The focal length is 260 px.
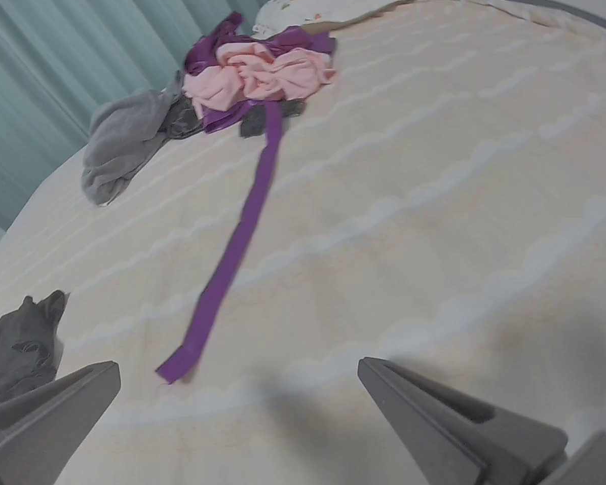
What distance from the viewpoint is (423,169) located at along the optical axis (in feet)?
0.60

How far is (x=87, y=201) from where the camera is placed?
1.329 feet

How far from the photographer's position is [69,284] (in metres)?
0.24

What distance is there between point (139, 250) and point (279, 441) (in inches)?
8.76

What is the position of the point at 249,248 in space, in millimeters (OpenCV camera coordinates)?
(-39, 4, 190)

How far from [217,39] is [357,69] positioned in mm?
214

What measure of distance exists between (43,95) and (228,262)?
1921 mm

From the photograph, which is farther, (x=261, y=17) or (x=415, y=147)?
(x=261, y=17)

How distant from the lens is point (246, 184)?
0.24 m

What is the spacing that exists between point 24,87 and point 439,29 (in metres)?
2.07

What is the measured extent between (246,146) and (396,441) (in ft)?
0.96

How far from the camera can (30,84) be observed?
87.2cm

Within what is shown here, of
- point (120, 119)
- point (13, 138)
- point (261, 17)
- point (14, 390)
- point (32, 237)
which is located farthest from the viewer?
point (13, 138)

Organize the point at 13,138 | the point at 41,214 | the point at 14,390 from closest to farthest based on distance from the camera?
1. the point at 14,390
2. the point at 41,214
3. the point at 13,138

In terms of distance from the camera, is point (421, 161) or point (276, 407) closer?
point (276, 407)

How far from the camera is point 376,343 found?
12.5 centimetres

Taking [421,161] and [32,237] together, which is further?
[32,237]

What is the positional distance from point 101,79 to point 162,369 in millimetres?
1728

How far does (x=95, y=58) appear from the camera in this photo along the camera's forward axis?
3.153ft

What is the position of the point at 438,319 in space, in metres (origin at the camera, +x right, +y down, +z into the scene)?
(0.066, 0.036, 0.123)

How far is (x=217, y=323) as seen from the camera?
15.8cm

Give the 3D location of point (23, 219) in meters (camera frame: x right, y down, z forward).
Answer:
(-1.118, -0.091, 0.676)

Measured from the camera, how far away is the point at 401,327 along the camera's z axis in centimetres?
12.6
